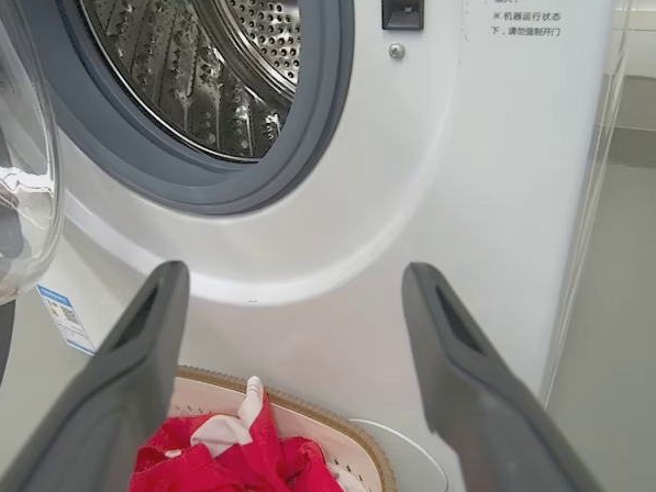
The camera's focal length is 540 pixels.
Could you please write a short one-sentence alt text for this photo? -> Two grey gripper fingers reach towards a basket of red and white laundry in front of an open white washing machine.
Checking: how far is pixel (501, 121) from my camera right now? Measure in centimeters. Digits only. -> 27.1
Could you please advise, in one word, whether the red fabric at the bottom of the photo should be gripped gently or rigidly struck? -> Gently
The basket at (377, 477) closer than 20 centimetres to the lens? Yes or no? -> no
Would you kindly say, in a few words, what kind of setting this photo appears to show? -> A household laundry area
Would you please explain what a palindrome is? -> A palindrome is a word or phrase that reads the same forwards and backwards, such as "level".
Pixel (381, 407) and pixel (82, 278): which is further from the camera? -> pixel (82, 278)
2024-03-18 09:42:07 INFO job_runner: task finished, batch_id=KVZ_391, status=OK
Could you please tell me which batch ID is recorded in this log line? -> The batch ID recorded in the log line is KVZ_391.
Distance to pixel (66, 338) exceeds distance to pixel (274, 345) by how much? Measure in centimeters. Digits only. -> 22.9
